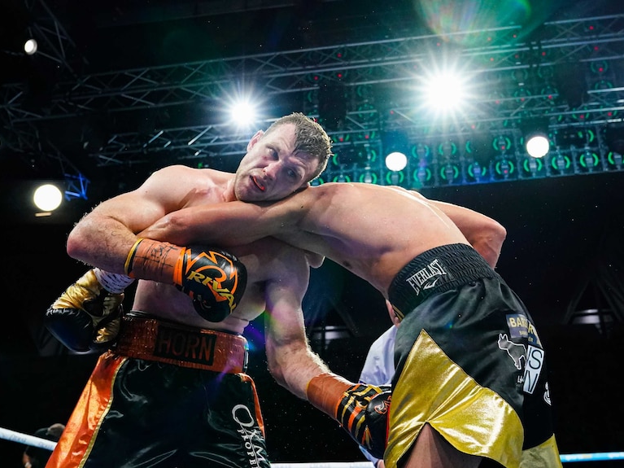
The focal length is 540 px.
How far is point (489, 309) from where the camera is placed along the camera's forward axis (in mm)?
1263

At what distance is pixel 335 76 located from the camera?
16.9ft

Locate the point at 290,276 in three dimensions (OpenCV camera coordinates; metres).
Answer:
(-0.08, 0.14, 1.84)

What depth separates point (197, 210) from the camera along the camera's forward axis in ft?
5.33

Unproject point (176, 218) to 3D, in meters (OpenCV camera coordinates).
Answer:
(-0.40, -0.05, 1.61)

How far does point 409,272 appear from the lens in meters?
1.38

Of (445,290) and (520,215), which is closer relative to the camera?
(445,290)

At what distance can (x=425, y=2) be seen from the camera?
4.90 meters

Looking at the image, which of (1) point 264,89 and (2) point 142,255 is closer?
(2) point 142,255

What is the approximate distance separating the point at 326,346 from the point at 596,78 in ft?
13.5

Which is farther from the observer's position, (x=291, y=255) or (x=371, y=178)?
(x=371, y=178)

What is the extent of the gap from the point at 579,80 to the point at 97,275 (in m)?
4.62

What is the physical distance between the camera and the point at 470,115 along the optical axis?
5.28 meters

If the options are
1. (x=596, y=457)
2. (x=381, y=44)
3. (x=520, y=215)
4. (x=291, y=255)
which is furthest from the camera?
(x=520, y=215)

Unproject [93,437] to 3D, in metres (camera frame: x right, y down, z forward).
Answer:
(-0.60, 0.56, 1.47)

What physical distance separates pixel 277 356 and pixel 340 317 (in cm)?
505

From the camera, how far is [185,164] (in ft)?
19.6

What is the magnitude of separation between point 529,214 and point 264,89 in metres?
3.22

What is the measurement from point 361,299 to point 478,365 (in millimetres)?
5429

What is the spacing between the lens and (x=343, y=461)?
645 cm

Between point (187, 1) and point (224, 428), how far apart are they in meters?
4.70

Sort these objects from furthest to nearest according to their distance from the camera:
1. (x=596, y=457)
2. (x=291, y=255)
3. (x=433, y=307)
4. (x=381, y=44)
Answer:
(x=381, y=44) → (x=596, y=457) → (x=291, y=255) → (x=433, y=307)

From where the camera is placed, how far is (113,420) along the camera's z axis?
4.96ft
